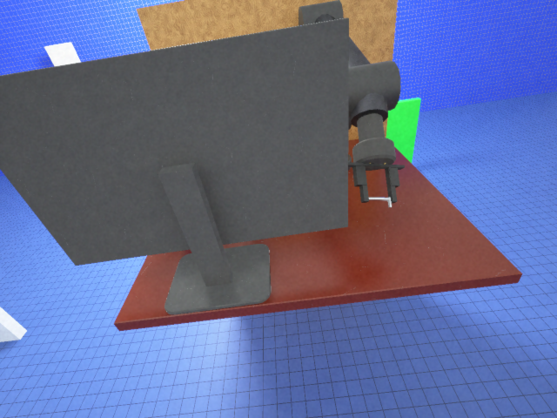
(1) Depth of point (302, 248) from the viewer, in centimetres? Answer in JSON.
Solution: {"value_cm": 66.4}
(2) Which is farther from the spot the photo was taken from, point (223, 84) or point (542, 212)? Answer in JSON.
Solution: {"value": "point (542, 212)"}
(3) Can you tell me which is farther away, point (206, 297) or point (14, 79)? Answer in JSON.
Solution: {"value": "point (206, 297)"}
(4) Could you estimate how far the monitor at (209, 144) is from the camera, in centimetres? Answer in JSON.
Solution: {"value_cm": 44.7}
(5) What distance separates point (257, 178) from the camera, in centimetres? Answer in JSON.
Solution: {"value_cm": 48.7}
(6) Point (259, 189) is how far from the camera, in centimetres? Answer in JSON.
Solution: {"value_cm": 49.9}
(7) need distance point (259, 189) to the monitor at (209, 144)
Give it in centimetres. Answer in JSON.
Solution: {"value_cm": 11.6}
